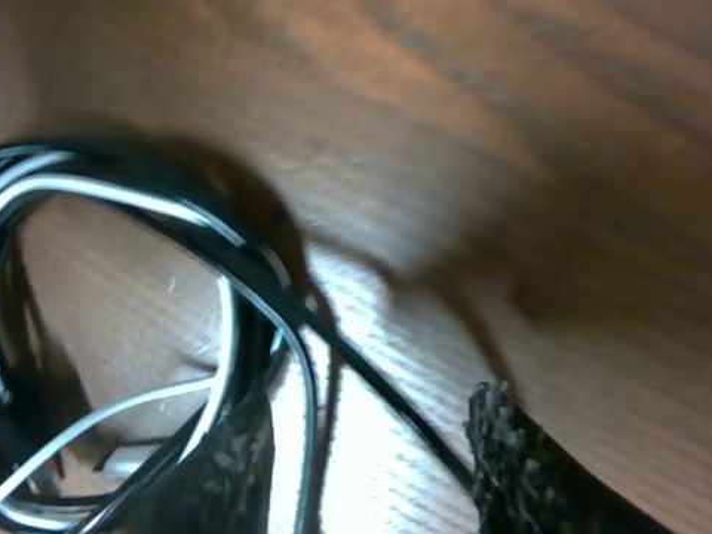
depth to point (11, 187) - 5.3 inches
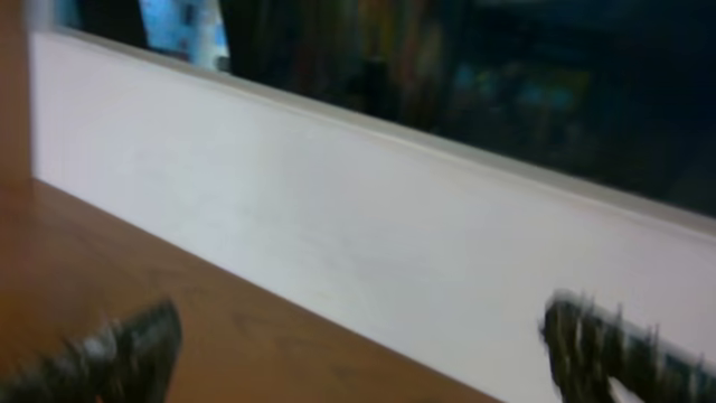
depth to point (166, 188) - 30.1 inches
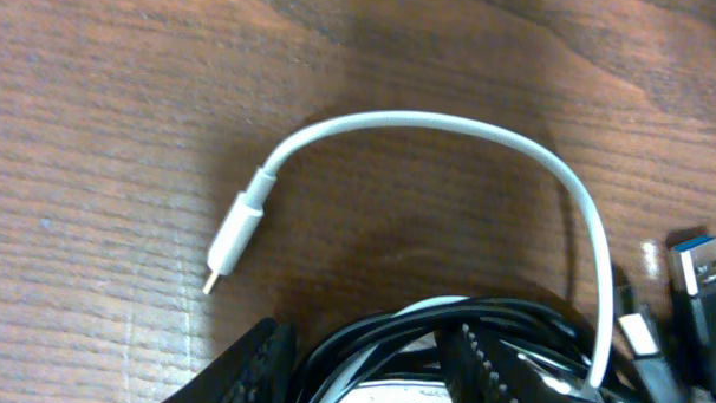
depth to point (259, 270) - 3.8 inches
